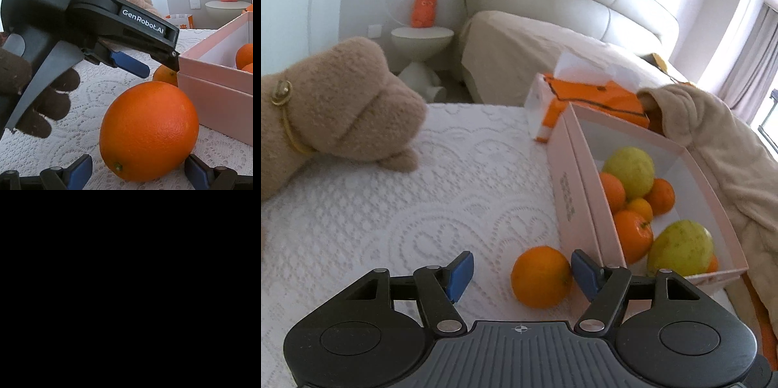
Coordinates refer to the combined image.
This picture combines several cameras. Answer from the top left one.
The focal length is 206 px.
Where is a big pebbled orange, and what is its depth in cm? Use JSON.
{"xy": [149, 131], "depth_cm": 11.1}
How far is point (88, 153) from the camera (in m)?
0.194
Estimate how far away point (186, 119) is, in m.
0.120
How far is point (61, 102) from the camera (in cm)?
16.0
